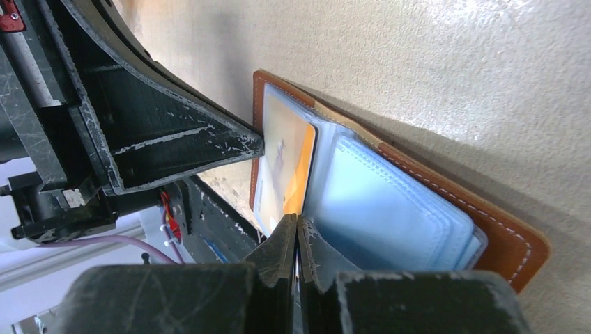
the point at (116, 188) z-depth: 15.6cm
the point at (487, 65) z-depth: 8.8cm
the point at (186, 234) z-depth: 38.4cm
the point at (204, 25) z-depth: 21.5cm
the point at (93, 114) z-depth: 13.9cm
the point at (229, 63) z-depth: 20.3cm
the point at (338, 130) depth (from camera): 13.0cm
